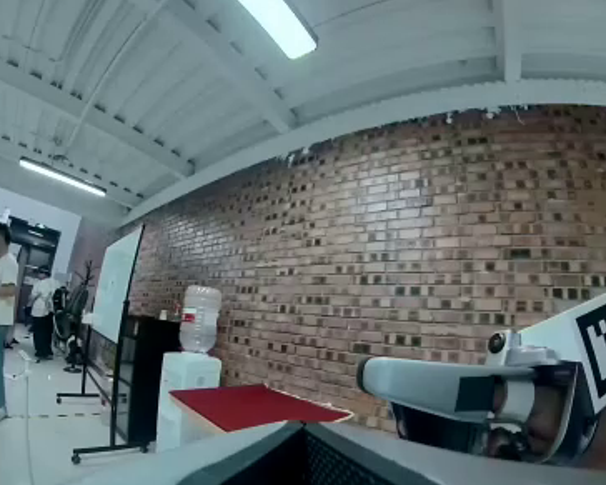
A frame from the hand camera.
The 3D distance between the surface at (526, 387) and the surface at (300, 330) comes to 1.359 meters.
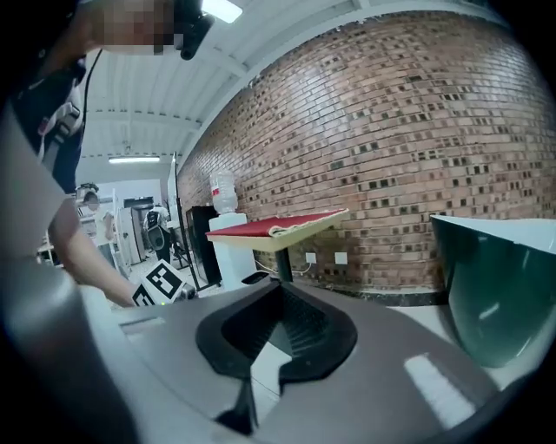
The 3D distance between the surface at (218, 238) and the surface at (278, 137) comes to 0.979 meters.
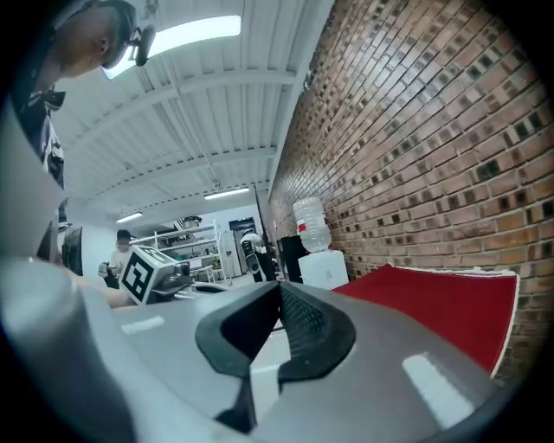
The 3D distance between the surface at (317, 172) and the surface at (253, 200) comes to 3.292 meters.
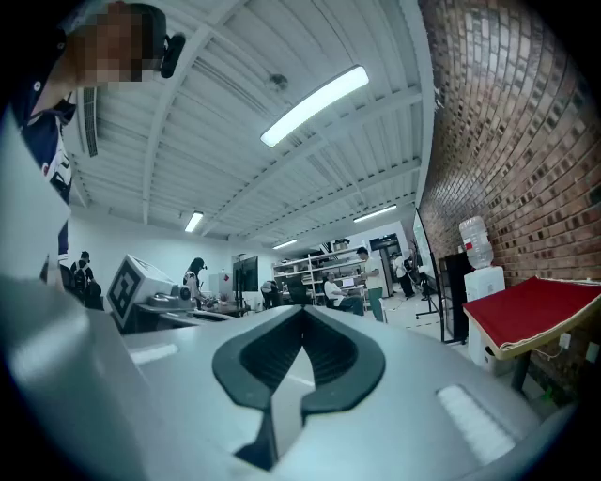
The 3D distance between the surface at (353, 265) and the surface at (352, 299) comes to 1.806 meters.
